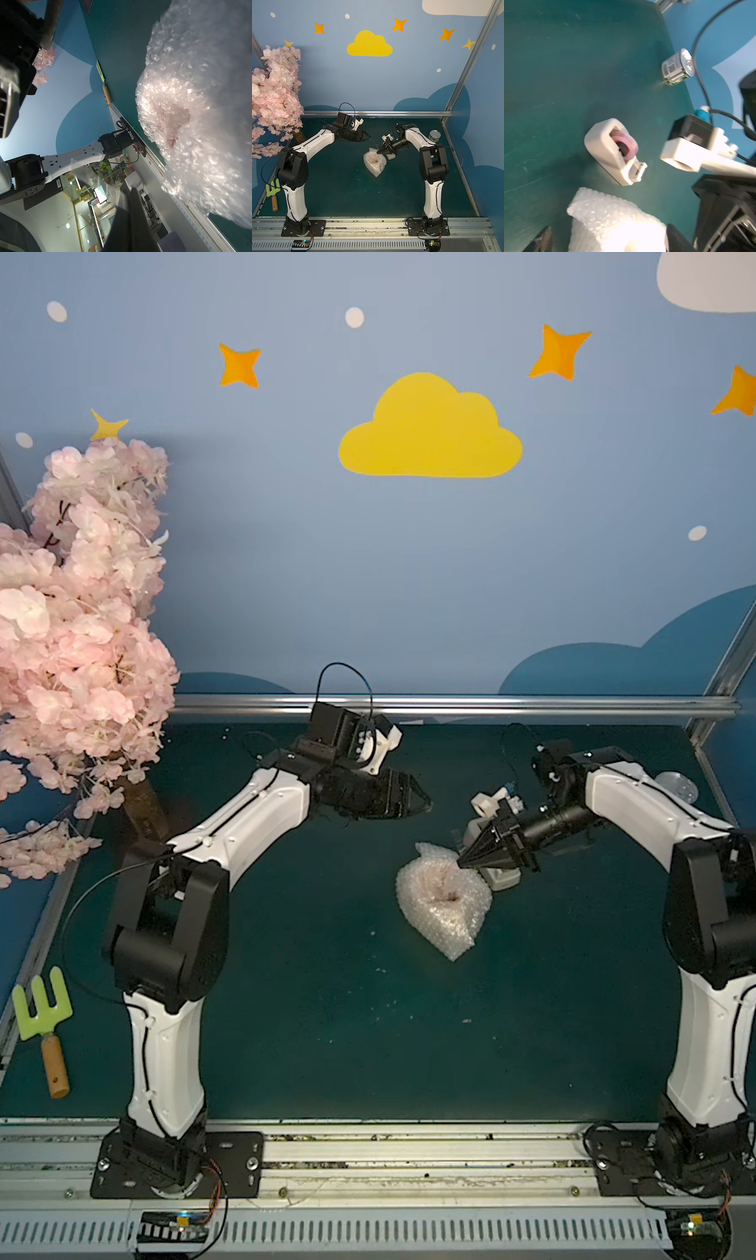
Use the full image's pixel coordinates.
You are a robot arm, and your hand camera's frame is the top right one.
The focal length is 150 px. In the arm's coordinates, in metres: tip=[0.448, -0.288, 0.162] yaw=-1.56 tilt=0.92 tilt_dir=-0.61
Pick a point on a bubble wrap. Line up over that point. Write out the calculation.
Bubble wrap: pixel (613, 227)
Spot straight below the gripper: (546, 194)
Offset right in the picture ≈ 0.051 m
Offset up in the picture ≈ -0.029 m
Picture right, in the arm's axes = (cos(yaw), sin(yaw)) = (cos(-1.56), sin(-1.56)) = (0.011, -1.000)
Picture up, in the arm's axes = (-sin(yaw), cos(yaw)) = (1.000, 0.011)
Move = offset right × picture right + offset up × picture up = 0.051 × (0.011, -1.000) + (-0.029) × (1.000, 0.011) = (-0.028, -0.051) m
Goal = tip + move = (0.448, -0.288) + (-0.028, -0.051) = (0.420, -0.339) m
Distance to move = √((-0.028)² + (-0.051)²) = 0.058 m
Lined up to begin with (within 0.02 m)? 0.058 ≥ 0.02, so no
